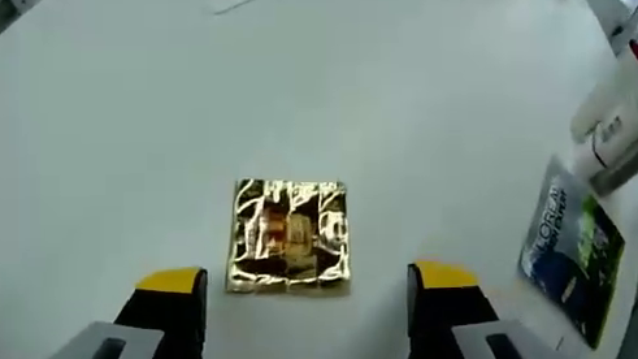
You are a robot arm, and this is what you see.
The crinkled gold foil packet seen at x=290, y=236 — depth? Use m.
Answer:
Depth: 0.140 m.
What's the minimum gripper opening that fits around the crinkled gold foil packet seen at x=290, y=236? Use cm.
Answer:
6.2 cm
